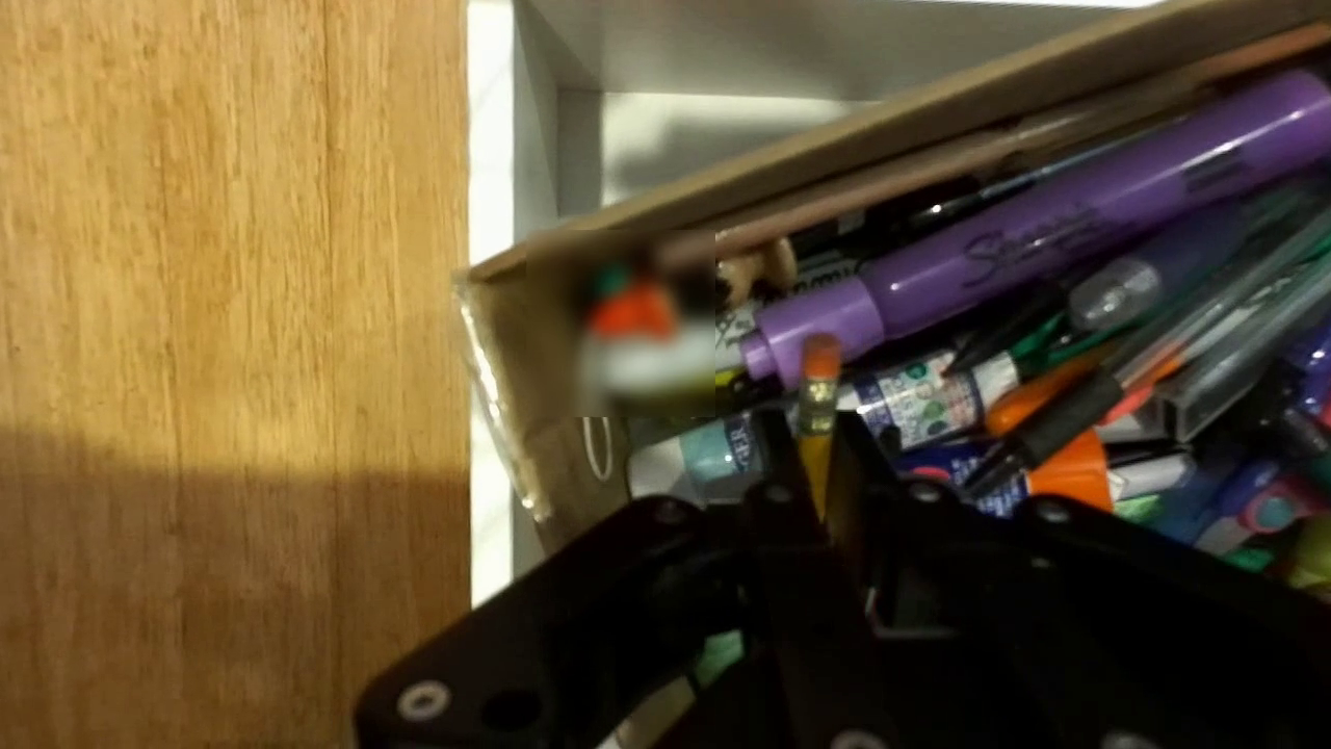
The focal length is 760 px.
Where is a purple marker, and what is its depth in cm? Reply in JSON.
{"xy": [1040, 233], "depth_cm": 15.1}
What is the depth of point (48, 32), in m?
0.624
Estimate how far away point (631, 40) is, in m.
0.257
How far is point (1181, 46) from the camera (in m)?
0.147
